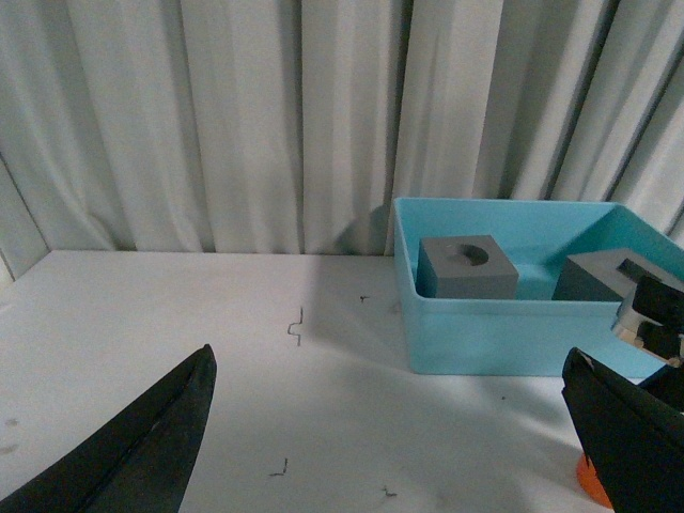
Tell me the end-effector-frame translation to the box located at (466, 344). 113 mm to the right / 206 mm down / 241 mm forward
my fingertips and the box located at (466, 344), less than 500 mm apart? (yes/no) Yes
